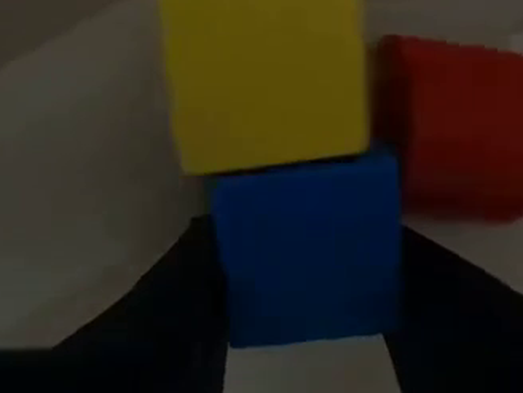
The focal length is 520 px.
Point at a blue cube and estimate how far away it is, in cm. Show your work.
Pixel: (306, 248)
Edges: (219, 259), (401, 238)
Size in the image = sqrt((401 - 219)^2 + (259 - 238)^2) = 183 px
Physical size: about 2.9 cm
Distance = focal length * physical size / size in the image = 520 * 2.9 / 183 = 8.2 cm
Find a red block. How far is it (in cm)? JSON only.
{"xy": [471, 130], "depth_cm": 8.8}
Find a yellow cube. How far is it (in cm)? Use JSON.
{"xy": [263, 64], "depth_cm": 7.5}
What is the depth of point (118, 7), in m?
0.101
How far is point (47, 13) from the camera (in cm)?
10.0
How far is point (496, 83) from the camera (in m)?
0.092
